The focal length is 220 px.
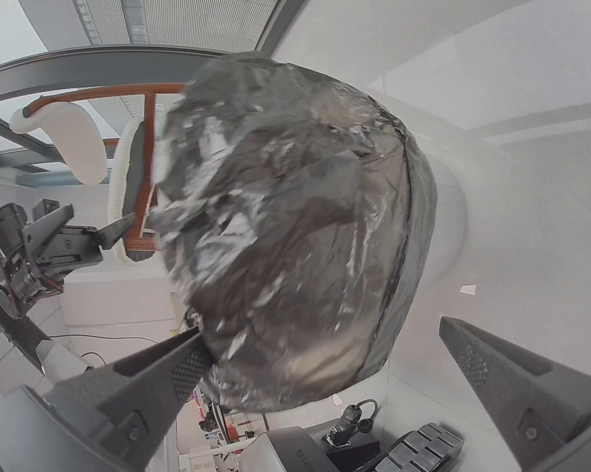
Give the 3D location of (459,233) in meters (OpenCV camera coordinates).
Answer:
(0.169, 0.001, 0.194)

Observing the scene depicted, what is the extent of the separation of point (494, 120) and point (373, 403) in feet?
1.563

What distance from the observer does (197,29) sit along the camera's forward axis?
0.630 m

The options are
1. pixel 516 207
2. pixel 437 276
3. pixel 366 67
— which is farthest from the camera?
pixel 366 67

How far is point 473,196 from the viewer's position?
0.174m

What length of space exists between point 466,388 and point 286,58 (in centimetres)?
88.9

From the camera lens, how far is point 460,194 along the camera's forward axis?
0.187 metres

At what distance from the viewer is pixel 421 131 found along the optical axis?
0.216 metres

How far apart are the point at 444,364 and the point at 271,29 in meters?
0.978

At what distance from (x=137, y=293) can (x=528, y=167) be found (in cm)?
411.4

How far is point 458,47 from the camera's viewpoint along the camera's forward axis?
5.67 inches

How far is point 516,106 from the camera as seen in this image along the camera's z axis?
4.53 inches

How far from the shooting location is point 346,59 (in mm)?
322

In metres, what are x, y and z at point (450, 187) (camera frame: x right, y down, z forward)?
(0.161, -0.049, 0.196)

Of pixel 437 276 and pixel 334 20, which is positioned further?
pixel 334 20

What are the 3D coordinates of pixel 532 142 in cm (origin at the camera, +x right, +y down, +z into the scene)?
(19.6, -7.5, 11.1)

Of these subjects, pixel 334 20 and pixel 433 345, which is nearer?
pixel 433 345

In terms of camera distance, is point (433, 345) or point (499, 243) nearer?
point (499, 243)

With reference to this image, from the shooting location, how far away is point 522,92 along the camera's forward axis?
105 mm

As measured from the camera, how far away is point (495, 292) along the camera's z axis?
162 millimetres

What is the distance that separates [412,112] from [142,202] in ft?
1.941

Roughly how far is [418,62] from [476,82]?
0.085 meters

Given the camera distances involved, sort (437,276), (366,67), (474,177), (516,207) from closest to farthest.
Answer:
(516,207) → (474,177) → (437,276) → (366,67)
